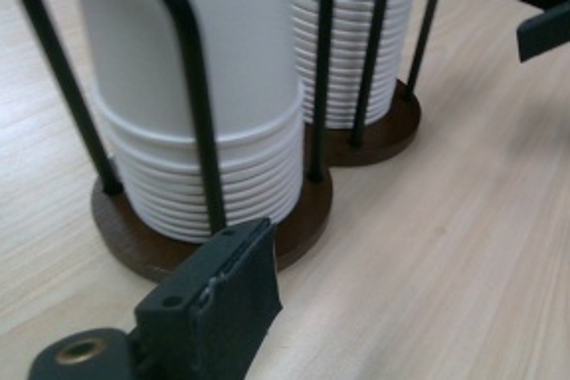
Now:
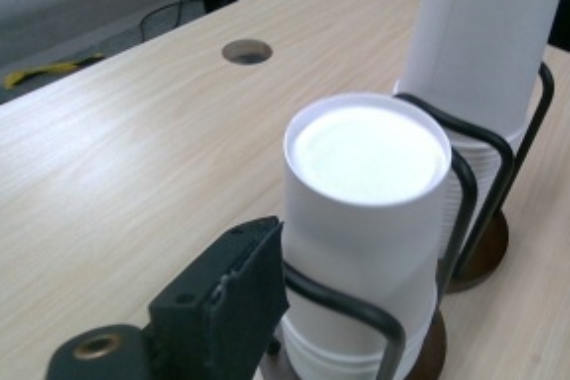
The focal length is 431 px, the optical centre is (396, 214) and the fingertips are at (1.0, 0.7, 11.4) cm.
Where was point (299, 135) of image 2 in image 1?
out of view
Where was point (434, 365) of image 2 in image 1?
[311, 224]
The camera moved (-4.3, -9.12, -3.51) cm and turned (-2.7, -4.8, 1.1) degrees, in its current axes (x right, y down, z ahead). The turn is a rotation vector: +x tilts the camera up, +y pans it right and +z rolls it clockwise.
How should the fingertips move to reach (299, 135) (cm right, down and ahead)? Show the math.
Same point in image 1: out of view, so can't triangulate
Depth by eye ≈ 14.2 cm
Right of the camera = (x - centre x) * depth / focal length = (299 - 396) * 14.2 / 431 = -3.2 cm
Down from the camera = (y - centre y) * depth / focal length = (135 - 214) * 14.2 / 431 = -2.6 cm
Offset = (right, down, depth) - fingertips = (-3.2, -2.6, 14.2) - (1.0, 0.7, 11.4) = (-4.2, -3.3, 2.8) cm
Between the fingers? no
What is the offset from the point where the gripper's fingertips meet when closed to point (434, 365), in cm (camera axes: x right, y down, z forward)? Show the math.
Same point in image 1: (311, 224)
Lens distortion: small
Corrected for the turn = (311, 224) rotated by (2.7, 4.8, -1.1) degrees = (348, 205)
Disparity in y = 205 - 365 = -160 px
Pixels from centre = 205 - 214 = -9 px
Depth = (focal length * move down - pixels from centre * move ahead) / disparity = (431 * (-9.12) - (-9) * (-3.51)) / (-160) = (-3930.72 - 31.59) / (-160) = -3962.31 / (-160) = 24.8 cm
Right of the camera = (x - centre x) * depth / focal length = (434 - 396) * 24.8 / 431 = 2.2 cm
Down from the camera = (y - centre y) * depth / focal length = (365 - 214) * 24.8 / 431 = 8.7 cm
Offset = (right, down, depth) - fingertips = (2.2, 8.7, 24.8) - (1.0, 0.7, 11.4) = (1.2, 8.0, 13.4) cm
Between the fingers? no
